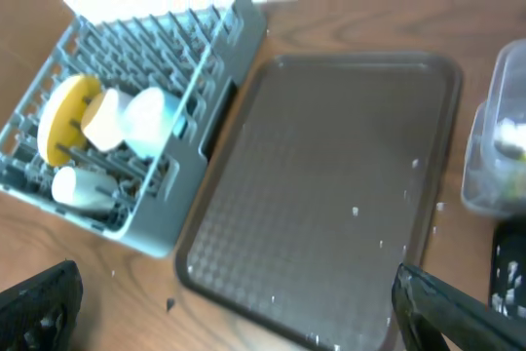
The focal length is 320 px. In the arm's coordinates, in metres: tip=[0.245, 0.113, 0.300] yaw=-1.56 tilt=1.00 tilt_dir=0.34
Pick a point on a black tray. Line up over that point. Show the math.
Black tray: pixel (519, 273)
Going straight down, the gripper lands at: (362, 328)
Offset right in the picture: about 0.149 m
Offset up in the picture: about 0.045 m
Picture right, in the arm's axes = (cos(yaw), sin(yaw)) = (cos(-1.56), sin(-1.56)) = (0.011, -1.000)
Picture up, in the arm's axes = (-sin(yaw), cos(yaw)) = (1.000, 0.011)
Move = offset right * picture right + offset up * picture up = 0.149 * (0.011, -1.000) + 0.045 * (1.000, 0.011) = (0.047, -0.149) m
Goal = tip + move = (0.245, 0.113) + (0.047, -0.149) = (0.292, -0.036) m
Distance to move = sqrt(0.047^2 + (-0.149)^2) = 0.156 m
Lined up before moving (within 0.02 m)? 0.156 >= 0.02, so no
